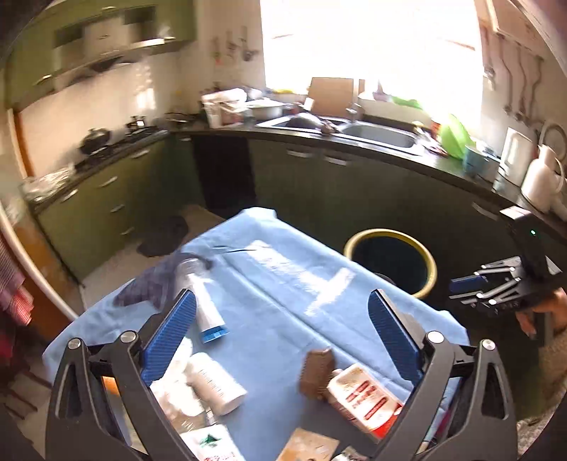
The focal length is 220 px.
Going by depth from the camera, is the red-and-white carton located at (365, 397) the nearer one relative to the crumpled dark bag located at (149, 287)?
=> Yes
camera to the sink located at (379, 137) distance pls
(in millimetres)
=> Around 960 millimetres
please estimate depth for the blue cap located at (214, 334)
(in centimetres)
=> Around 29.0 centimetres
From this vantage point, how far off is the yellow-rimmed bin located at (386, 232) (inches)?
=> Around 20.8 inches
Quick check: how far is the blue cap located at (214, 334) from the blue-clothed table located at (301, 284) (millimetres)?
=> Around 168 millimetres
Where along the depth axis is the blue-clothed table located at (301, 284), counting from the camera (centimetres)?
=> Around 36.9 centimetres
